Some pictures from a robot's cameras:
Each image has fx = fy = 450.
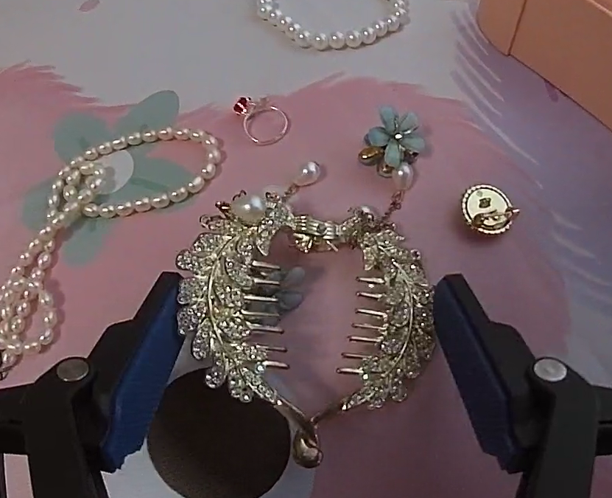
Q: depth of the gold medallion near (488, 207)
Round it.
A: Roughly 15 cm from the viewpoint.
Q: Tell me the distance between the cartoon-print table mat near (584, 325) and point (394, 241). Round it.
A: 7 cm or so.
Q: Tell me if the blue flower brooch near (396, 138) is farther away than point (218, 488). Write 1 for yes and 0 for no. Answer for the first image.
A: 1
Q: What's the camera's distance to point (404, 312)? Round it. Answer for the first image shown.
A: That's 13 cm.
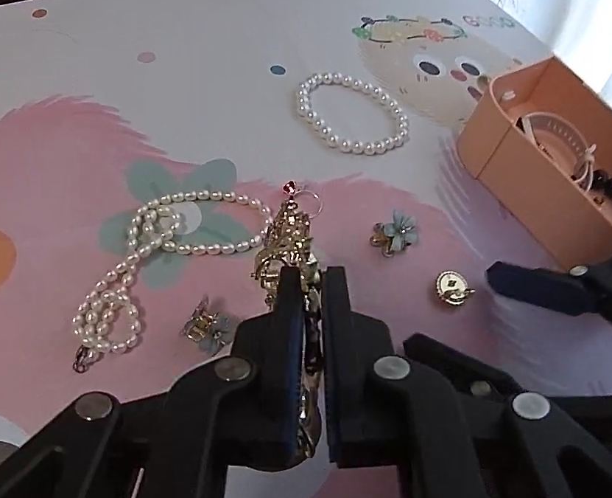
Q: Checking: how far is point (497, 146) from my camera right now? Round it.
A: 25 cm or so.
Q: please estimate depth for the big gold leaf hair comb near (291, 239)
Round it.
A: Looks like 15 cm.
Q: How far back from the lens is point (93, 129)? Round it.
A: Its depth is about 23 cm.
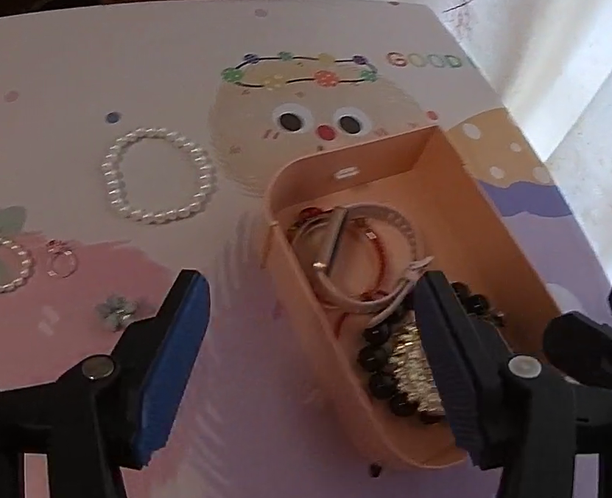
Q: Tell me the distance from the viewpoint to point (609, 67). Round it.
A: 28 cm from the camera.
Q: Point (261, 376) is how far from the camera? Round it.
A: Estimated at 24 cm.
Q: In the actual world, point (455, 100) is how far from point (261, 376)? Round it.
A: I get 29 cm.
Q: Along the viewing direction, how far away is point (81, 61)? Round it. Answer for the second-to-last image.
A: 26 cm, roughly.
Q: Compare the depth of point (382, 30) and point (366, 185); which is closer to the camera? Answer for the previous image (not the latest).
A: That's point (366, 185).
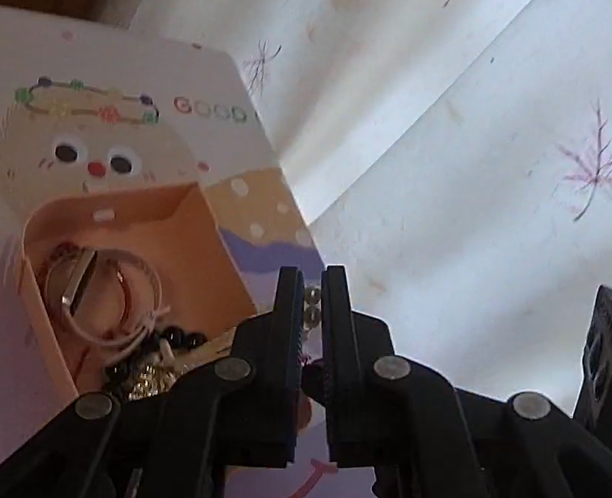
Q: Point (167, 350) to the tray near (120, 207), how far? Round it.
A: approx 10 cm
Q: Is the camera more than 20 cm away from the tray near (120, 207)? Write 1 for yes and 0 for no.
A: 1
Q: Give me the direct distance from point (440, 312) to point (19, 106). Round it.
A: Close to 36 cm.
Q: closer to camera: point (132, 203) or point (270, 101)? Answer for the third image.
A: Point (132, 203), I think.
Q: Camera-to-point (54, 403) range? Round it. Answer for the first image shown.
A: 7 cm.
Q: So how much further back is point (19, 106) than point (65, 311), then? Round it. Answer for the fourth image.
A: 6 cm, approximately.
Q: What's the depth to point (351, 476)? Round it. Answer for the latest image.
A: Roughly 32 cm.
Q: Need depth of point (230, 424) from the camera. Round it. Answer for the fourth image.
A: Maybe 7 cm.
